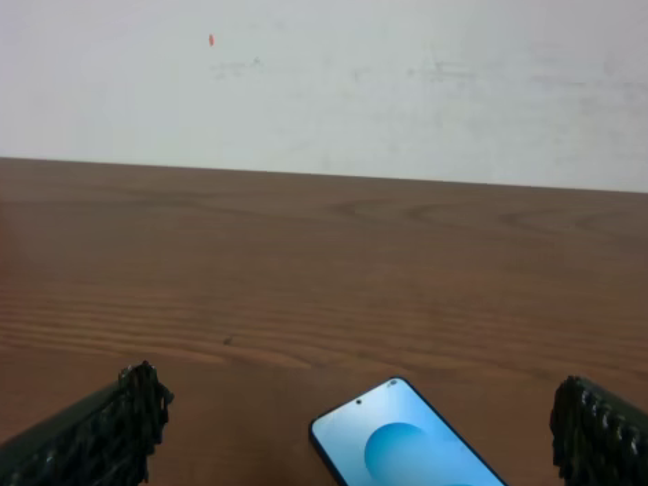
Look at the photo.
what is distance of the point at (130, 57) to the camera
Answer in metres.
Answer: 0.567 metres
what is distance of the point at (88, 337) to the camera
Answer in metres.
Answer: 0.347 metres
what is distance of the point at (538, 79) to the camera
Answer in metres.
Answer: 0.529 metres
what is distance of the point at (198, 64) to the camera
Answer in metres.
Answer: 0.563 metres
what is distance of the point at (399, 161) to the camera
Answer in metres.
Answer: 0.601 metres
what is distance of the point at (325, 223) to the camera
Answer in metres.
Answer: 0.502 metres
